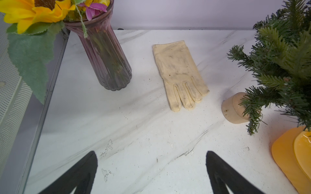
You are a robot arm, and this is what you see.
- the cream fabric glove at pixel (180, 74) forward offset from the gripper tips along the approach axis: 300 millimeters
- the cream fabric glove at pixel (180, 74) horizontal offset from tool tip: Right 92 millimeters
